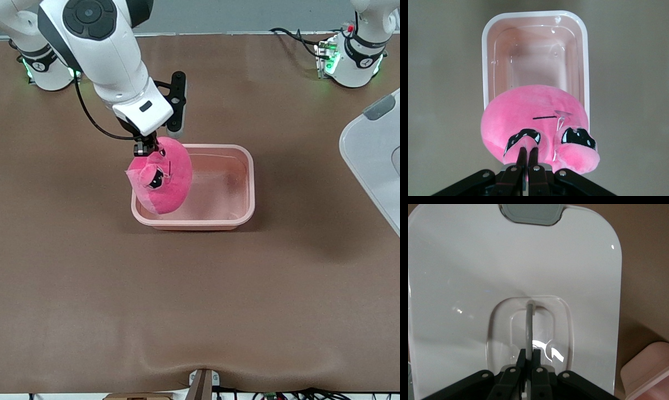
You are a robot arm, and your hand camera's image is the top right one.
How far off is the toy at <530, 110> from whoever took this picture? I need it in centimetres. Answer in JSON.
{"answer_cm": 22.5}
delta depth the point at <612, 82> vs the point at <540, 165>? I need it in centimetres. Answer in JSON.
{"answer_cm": 36.5}
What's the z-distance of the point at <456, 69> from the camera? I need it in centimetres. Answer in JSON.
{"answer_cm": 49.6}
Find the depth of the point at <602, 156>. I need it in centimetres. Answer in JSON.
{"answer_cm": 49.6}
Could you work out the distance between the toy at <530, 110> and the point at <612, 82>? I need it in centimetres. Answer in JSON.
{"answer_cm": 35.8}
